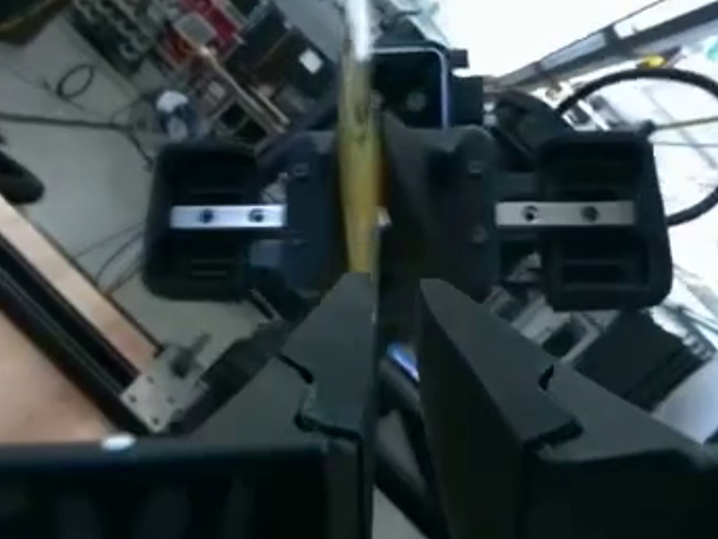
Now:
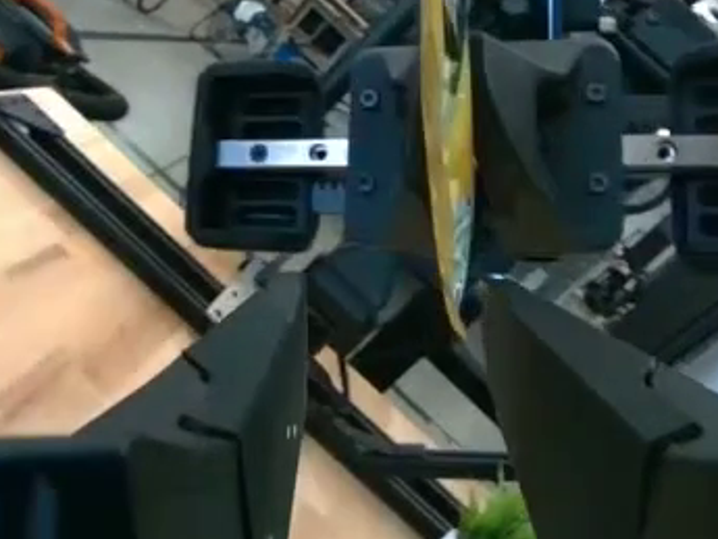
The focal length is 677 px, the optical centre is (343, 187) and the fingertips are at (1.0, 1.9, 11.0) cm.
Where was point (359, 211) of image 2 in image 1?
[292, 262]
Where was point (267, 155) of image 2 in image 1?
[213, 218]
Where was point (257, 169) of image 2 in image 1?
[205, 230]
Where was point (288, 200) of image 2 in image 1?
[228, 259]
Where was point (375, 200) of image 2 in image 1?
[305, 253]
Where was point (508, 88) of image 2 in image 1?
[408, 162]
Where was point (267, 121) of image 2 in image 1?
[211, 193]
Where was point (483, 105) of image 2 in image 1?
[389, 175]
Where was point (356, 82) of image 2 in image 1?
[290, 158]
